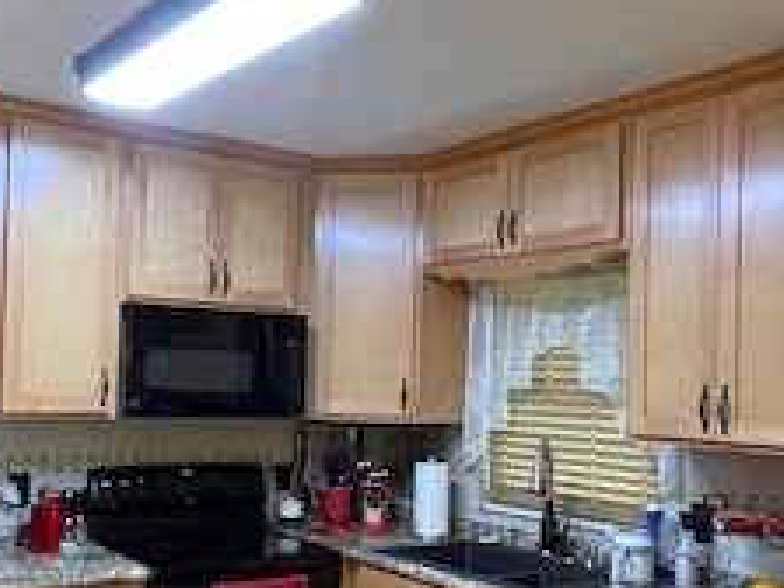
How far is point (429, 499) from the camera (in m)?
3.578
